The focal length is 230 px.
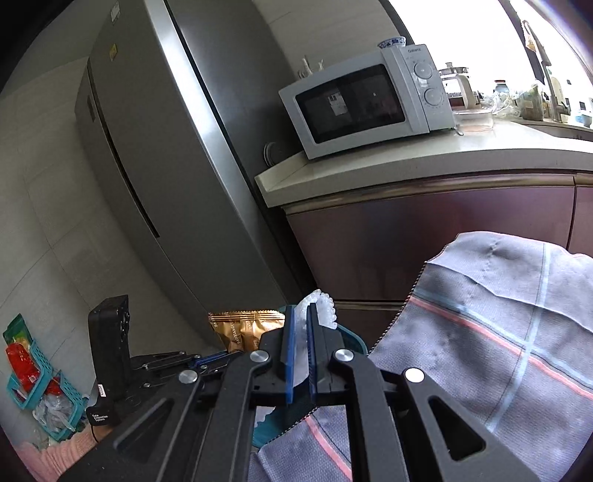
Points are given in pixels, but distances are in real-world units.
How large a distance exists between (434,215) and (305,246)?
1.097 feet

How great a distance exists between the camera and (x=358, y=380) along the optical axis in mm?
64

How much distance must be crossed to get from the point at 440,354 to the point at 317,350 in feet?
0.426

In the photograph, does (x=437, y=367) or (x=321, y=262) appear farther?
(x=321, y=262)

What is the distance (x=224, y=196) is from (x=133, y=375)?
0.419 meters

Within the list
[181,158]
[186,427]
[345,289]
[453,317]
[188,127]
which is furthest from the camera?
[345,289]

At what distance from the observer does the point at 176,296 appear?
1095 mm

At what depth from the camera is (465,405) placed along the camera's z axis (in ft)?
0.333

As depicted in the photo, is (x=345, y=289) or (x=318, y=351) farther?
(x=345, y=289)

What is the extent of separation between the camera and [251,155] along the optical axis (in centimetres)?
53.9

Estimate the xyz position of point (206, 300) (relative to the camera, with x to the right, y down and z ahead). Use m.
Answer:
(-0.385, 0.182, 0.896)

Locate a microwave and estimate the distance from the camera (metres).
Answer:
[371,100], 0.460 metres

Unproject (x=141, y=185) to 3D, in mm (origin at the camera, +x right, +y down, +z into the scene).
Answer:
(-542, -245, 622)

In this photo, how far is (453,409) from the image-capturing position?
0.045 meters

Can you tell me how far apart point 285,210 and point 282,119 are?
362 mm

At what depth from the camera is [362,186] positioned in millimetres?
424

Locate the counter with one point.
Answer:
[408,163]

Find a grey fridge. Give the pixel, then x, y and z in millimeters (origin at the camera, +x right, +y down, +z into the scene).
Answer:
(167, 148), at (-338, -279, 468)

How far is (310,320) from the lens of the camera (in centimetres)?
10.5

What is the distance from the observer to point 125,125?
476 mm
